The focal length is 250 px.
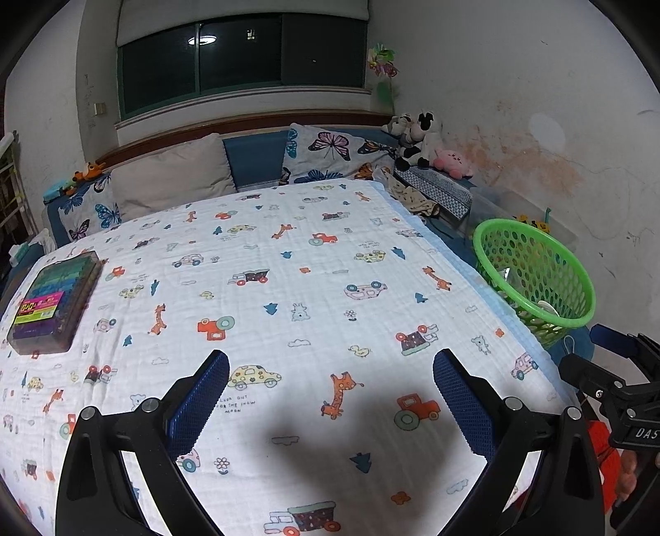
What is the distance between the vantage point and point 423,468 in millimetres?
154

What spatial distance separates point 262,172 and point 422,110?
41.34 inches

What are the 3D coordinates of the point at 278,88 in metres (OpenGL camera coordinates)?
(-0.377, 1.430, -1.467)

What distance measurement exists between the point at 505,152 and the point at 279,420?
128.1 cm

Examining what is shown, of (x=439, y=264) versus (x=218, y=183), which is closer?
(x=439, y=264)

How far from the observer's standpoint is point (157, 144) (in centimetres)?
109.1

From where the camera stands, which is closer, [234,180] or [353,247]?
[353,247]

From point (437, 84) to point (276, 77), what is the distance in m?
1.218

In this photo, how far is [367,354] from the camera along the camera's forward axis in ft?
0.795

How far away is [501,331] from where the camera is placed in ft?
0.851

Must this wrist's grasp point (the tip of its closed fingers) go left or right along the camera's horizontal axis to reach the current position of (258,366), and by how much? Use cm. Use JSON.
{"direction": "left", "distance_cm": 6.8}

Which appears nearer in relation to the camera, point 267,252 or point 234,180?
point 267,252

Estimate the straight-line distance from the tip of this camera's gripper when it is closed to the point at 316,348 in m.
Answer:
0.122

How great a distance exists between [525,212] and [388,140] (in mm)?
858

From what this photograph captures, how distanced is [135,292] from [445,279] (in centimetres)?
45.3

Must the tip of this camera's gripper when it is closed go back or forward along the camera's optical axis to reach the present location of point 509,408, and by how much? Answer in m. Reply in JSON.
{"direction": "back", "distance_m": 0.071}

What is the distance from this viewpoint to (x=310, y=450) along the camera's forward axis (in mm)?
170

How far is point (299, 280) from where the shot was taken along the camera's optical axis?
32.4 cm

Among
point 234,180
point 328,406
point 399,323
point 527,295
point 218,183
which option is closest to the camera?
point 328,406

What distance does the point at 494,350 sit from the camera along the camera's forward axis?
24.0cm

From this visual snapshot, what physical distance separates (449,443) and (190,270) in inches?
15.05

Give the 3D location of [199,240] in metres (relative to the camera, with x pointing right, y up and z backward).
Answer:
(-0.222, 0.068, -0.394)

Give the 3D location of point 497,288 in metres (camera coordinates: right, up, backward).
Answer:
(0.237, -0.012, -0.302)

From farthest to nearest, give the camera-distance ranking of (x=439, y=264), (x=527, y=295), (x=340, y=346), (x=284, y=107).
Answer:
(x=284, y=107), (x=527, y=295), (x=439, y=264), (x=340, y=346)

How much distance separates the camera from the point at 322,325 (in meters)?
0.270

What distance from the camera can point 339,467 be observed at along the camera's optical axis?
15.9 centimetres

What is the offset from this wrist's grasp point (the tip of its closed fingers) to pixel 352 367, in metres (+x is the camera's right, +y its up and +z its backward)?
(0.023, -0.048, -0.101)
